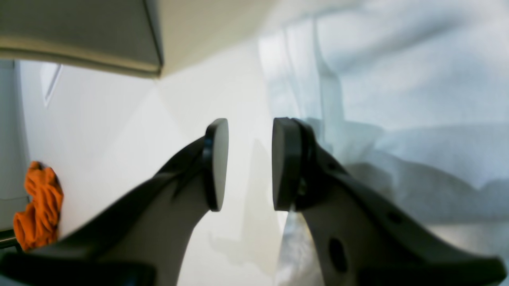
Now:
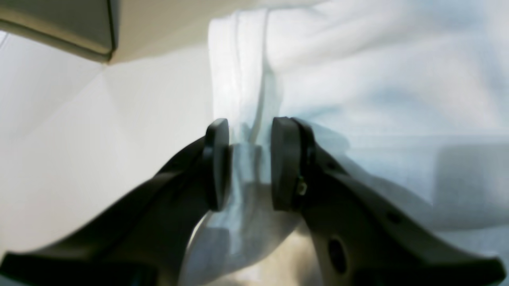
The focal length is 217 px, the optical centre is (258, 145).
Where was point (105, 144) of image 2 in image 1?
hidden
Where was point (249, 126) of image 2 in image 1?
hidden
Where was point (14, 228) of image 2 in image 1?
hidden
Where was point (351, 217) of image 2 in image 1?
on the gripper
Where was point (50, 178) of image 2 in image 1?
hidden
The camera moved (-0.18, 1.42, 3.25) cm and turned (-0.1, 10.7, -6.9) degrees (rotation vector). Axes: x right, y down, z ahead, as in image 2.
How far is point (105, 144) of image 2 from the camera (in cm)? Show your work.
Match in image 1: hidden, so can't triangulate
Estimated depth ≈ 17.9 cm
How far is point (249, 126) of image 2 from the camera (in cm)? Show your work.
Match in image 1: hidden, so can't triangulate
Estimated depth ≈ 11.4 cm
